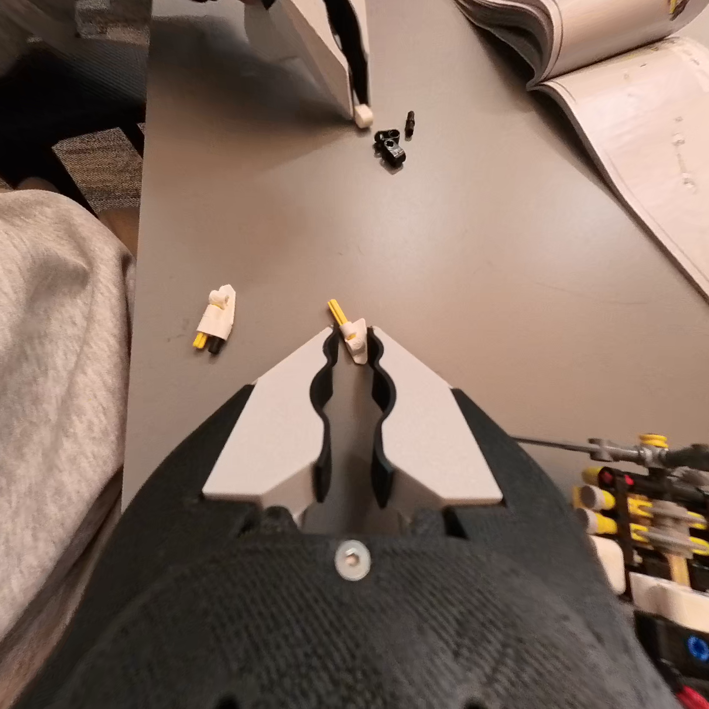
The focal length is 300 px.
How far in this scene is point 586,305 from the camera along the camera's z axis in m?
0.17

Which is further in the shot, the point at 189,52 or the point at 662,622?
the point at 189,52

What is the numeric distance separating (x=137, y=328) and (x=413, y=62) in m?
0.26

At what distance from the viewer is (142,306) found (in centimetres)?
15.5

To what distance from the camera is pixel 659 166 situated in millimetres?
193

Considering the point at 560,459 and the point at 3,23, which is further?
the point at 3,23

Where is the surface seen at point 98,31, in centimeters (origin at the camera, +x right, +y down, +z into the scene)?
(-96.1, -121.2, 111.7)

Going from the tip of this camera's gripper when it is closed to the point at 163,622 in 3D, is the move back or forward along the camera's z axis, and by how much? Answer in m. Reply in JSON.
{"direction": "back", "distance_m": 0.110}

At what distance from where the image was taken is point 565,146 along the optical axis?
199 millimetres

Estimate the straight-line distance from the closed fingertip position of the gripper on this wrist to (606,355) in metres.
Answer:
0.14

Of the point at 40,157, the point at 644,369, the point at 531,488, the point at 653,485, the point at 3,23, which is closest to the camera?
the point at 531,488

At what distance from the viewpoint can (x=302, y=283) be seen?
0.537ft

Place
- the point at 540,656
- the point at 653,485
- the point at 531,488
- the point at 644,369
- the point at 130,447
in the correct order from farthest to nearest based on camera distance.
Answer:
the point at 644,369
the point at 130,447
the point at 653,485
the point at 531,488
the point at 540,656

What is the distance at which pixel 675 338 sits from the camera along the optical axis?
0.538 feet

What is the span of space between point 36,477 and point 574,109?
1.161 feet

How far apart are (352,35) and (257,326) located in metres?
0.18

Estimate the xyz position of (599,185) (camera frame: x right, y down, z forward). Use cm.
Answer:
(15.7, -10.8, 19.1)

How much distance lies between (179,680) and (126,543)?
0.089ft

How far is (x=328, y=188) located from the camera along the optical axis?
0.595 ft

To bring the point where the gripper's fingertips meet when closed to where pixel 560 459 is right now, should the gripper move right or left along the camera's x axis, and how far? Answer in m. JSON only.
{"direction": "right", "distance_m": 0.100}

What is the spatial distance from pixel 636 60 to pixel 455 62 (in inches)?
4.80

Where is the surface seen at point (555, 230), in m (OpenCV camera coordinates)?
(0.122, -0.075, 0.181)

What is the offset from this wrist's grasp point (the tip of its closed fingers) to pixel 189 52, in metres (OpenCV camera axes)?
(-0.114, -0.195, 0.053)

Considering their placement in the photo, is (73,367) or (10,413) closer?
(10,413)

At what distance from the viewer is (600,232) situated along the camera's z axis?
0.595ft

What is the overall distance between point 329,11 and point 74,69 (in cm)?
22.3

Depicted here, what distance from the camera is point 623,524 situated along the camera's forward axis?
10.1cm
